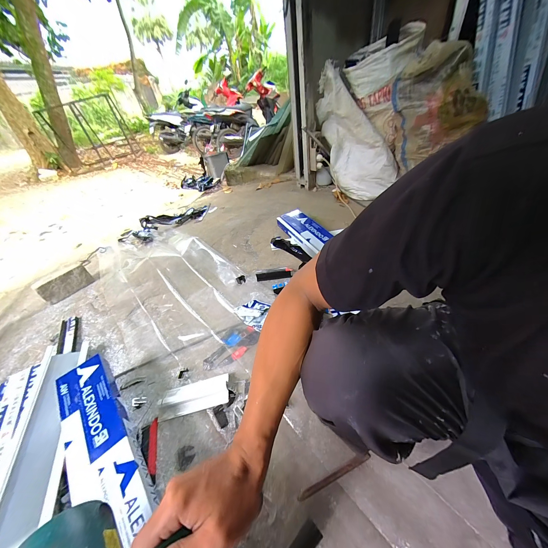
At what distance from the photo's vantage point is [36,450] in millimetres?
544

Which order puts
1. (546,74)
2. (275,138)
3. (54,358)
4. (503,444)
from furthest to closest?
(275,138), (546,74), (54,358), (503,444)

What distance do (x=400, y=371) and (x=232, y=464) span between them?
0.20 m

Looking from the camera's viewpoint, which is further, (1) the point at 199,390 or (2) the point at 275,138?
(2) the point at 275,138

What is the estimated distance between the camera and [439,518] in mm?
403

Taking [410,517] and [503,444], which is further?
[410,517]

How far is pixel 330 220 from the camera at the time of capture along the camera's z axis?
1212mm

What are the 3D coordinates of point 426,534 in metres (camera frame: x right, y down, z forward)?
(0.258, 0.439, 0.393)

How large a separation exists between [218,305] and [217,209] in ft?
3.57

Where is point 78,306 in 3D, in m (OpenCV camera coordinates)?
(-0.794, 0.134, 0.945)

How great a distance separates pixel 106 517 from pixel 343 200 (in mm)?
1439

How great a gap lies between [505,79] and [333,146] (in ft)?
2.66

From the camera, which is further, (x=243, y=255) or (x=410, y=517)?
(x=243, y=255)

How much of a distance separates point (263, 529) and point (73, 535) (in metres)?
0.31

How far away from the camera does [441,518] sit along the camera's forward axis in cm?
40.3

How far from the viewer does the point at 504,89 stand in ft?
3.65

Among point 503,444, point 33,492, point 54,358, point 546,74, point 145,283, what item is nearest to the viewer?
point 503,444

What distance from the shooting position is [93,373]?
22.60 inches

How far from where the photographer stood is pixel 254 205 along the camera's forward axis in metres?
1.45

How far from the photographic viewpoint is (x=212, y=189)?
249.1cm

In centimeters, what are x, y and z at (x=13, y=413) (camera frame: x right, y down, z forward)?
(-67.1, 35.9, 60.0)

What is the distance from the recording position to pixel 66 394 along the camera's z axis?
0.54 metres

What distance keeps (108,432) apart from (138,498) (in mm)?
145
